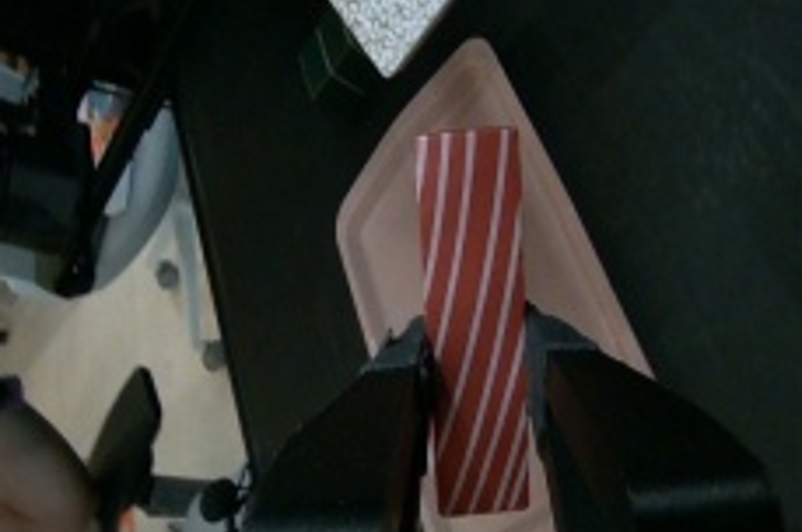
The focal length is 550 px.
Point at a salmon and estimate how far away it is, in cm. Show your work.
Pixel: (474, 309)
Opposite edges: (426, 323), (524, 320)
Size in the image = √((524 - 426)² + (323 - 320)²) = 98 px
True size ≈ 2.2 cm
Distance = focal length · true size / size in the image = 550 · 2.2 / 98 = 12.3 cm
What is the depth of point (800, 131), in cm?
22.0
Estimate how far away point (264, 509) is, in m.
0.07
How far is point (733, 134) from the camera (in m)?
0.23
